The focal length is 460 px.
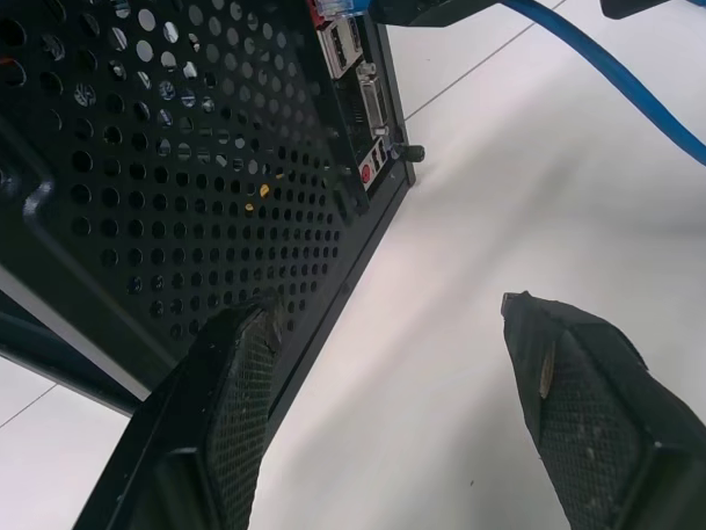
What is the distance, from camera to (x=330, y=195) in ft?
0.652

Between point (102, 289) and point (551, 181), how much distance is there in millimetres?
224

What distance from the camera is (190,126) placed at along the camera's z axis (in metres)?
0.127

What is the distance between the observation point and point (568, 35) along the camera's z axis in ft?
0.449

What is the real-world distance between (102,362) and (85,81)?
69mm

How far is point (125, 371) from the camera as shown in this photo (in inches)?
4.75

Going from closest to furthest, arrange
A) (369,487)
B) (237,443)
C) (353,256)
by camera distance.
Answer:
1. (237,443)
2. (369,487)
3. (353,256)

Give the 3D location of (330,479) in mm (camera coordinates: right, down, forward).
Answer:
(-8, 80, 169)

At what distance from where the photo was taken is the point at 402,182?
26.8cm

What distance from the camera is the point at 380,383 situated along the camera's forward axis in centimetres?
19.2

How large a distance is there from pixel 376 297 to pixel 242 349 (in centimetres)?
14.9

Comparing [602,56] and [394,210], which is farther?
[394,210]

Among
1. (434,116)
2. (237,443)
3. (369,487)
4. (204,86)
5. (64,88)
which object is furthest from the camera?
(434,116)

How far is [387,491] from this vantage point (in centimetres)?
16.0

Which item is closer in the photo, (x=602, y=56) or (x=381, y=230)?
(x=602, y=56)

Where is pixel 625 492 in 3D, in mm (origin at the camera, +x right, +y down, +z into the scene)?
(37, 31, 60)

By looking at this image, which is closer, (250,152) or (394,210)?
(250,152)

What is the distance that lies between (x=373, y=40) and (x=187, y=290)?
14.8cm

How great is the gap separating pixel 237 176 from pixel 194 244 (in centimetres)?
2.7

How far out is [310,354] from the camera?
195mm

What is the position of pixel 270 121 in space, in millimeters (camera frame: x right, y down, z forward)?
(-28, -49, 156)

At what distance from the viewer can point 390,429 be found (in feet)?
0.579

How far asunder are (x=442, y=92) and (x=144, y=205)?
275 mm
